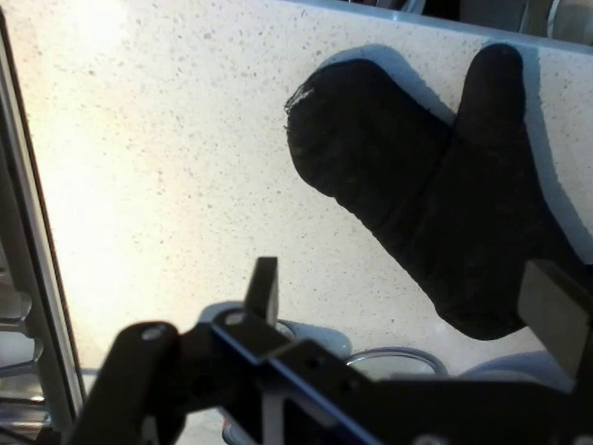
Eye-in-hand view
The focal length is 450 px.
Please tell me the depth of the spot at x=576, y=298 as seen from the camera.
around 125 mm

How much distance separates the camera from the spot at x=514, y=281?
around 428 mm

how far away is the spot at x=310, y=121 from the spot at x=576, y=298
around 229 mm

Is the spot at x=541, y=270 or is the spot at x=310, y=121 the farther one from the camera?
the spot at x=310, y=121

